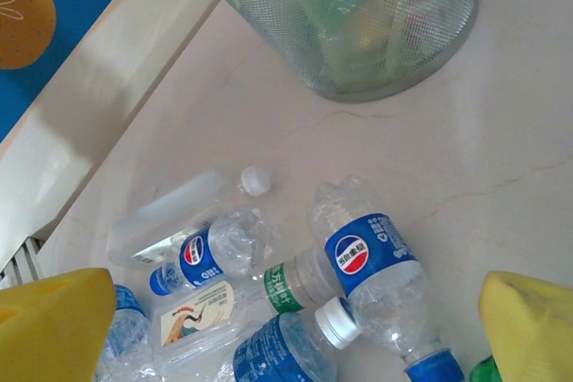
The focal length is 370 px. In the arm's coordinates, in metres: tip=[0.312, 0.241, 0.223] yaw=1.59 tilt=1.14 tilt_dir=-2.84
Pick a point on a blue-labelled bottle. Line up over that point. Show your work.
Blue-labelled bottle: at (379, 271)
Spot straight below the gripper: (447, 355)
Gap right in the image ≈ -0.028 m
Gap up in the image ≈ 0.050 m
Image right, in the arm's axes = (cos(yaw), sin(yaw)) = (cos(1.59), sin(1.59)) = (-0.019, 1.000)
Image up, in the arm's axes = (-sin(yaw), cos(yaw)) = (-1.000, -0.019)
Move = gap right × image right + gap up × image up = -0.028 × (-0.019, 1.000) + 0.050 × (-1.000, -0.019) = (-0.049, -0.029) m
Goal = tip + move = (0.312, 0.241) + (-0.049, -0.029) = (0.263, 0.212) m
Length of the move = √((-0.049)² + (-0.029)²) = 0.057 m
Already lined up (within 0.02 m)? 0.057 ≥ 0.02, so no
